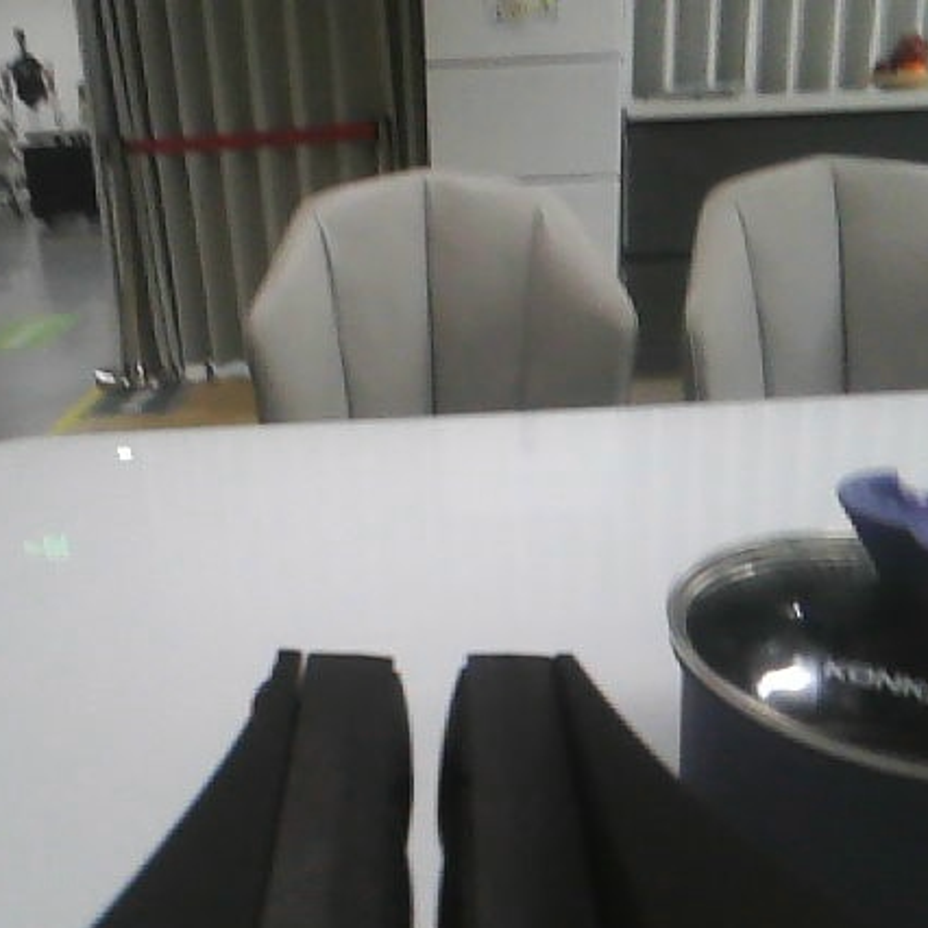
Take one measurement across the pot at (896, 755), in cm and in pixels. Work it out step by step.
True size ≈ 14.4 cm
Endpoints: (896, 475), (896, 924)
Apparent size = 924 − 475 = 449 px
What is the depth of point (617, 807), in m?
0.081
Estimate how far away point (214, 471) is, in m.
0.829
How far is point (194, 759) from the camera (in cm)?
47.0
